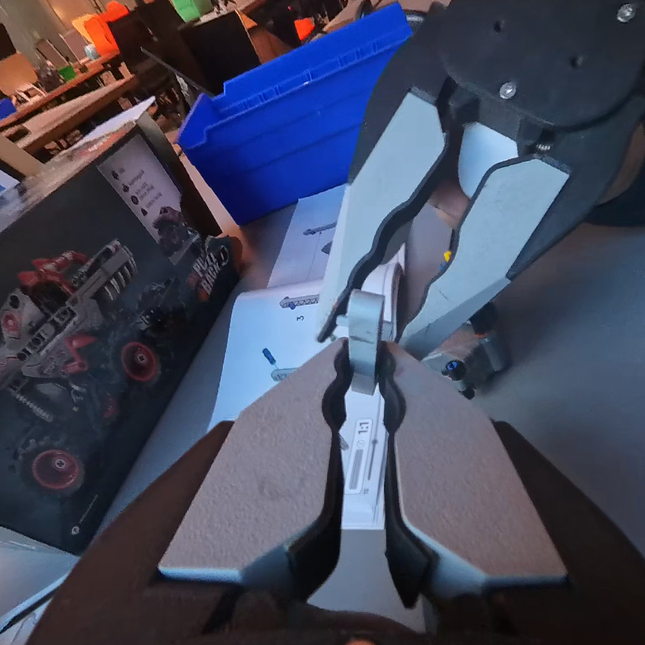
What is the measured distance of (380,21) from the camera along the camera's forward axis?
0.561 metres

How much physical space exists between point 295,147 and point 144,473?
1.150 feet

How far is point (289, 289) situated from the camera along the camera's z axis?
0.315 meters

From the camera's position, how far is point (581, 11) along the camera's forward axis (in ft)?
0.488

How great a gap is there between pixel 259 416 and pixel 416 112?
0.436 feet

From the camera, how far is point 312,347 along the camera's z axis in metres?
0.278

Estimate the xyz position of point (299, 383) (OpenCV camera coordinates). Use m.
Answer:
(-0.005, 0.017, 0.107)

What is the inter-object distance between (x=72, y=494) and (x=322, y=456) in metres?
0.228

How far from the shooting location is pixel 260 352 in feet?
0.974

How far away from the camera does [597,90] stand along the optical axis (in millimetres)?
144

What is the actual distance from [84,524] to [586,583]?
0.276 metres

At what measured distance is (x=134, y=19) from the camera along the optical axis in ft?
13.244

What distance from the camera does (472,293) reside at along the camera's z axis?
0.502ft

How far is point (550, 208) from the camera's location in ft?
0.483

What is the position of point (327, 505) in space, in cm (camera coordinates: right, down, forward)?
(0.1, 3.4, 7.1)

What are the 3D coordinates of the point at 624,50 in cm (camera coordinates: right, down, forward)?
(10.2, -9.0, 14.2)

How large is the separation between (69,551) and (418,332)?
0.778 feet
